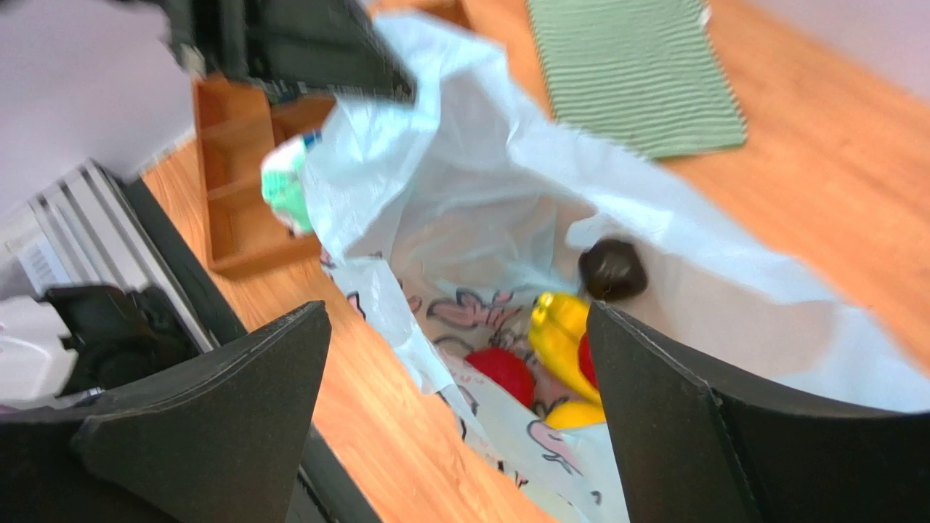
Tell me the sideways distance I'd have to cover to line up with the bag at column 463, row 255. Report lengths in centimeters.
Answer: 0.4 centimeters to the right
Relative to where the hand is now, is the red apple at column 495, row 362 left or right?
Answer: Right
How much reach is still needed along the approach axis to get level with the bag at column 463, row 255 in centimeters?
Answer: Around 20.2 centimeters
